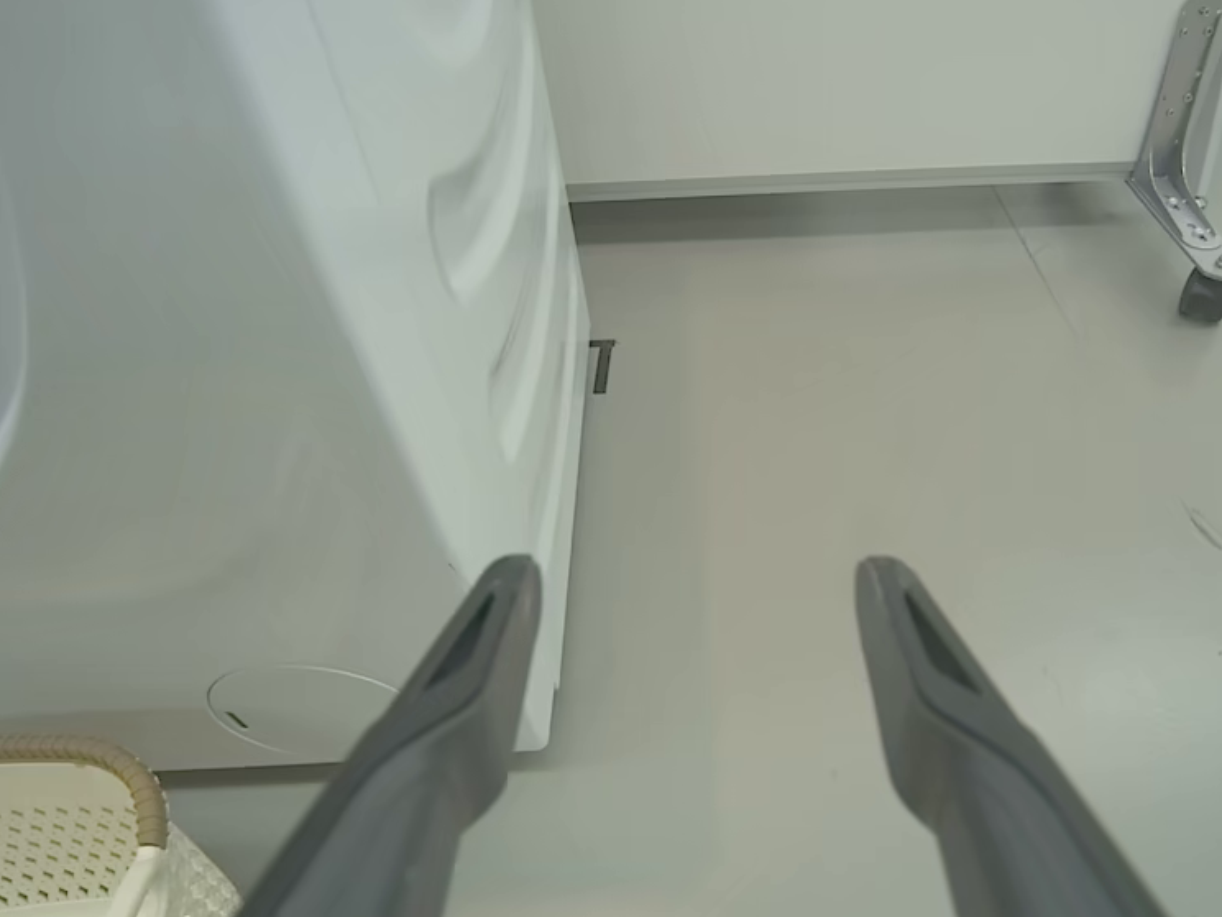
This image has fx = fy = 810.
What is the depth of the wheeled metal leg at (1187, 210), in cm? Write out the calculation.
Physical size ≈ 24.1 cm
Endpoints: (1171, 42), (1198, 319)
Size in the image = √((1198 − 1171)² + (319 − 42)²) = 278 px
Depth = focal length × physical size ÷ size in the image = 810 × 24.1 ÷ 278 = 70.2 cm
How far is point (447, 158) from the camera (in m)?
0.30
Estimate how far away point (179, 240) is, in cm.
20.6
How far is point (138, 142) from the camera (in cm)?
18.7
